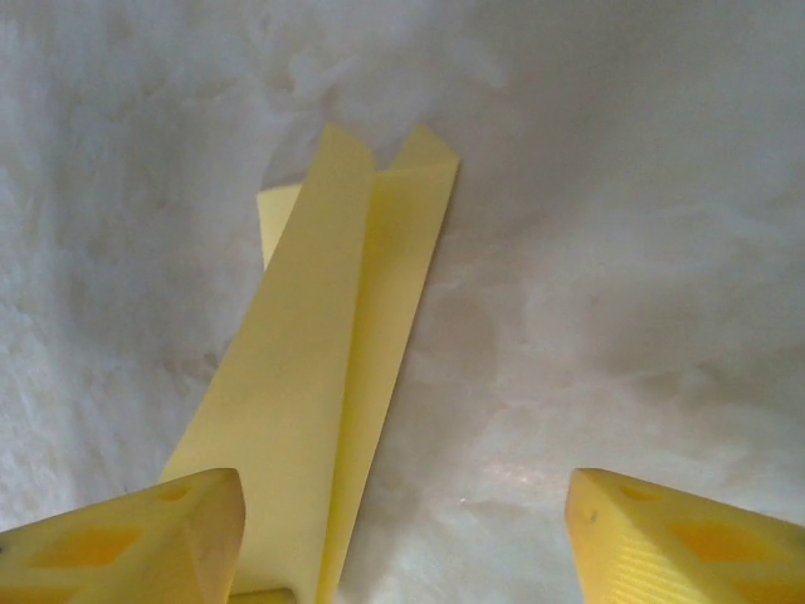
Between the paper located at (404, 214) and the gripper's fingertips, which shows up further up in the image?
The paper located at (404, 214).
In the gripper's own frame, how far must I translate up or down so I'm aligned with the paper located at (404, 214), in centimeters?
Up 3.6 centimeters.
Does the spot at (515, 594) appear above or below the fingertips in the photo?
Below.
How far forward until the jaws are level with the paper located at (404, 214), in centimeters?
6.4 centimeters.
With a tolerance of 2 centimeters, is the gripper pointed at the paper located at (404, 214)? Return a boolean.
False
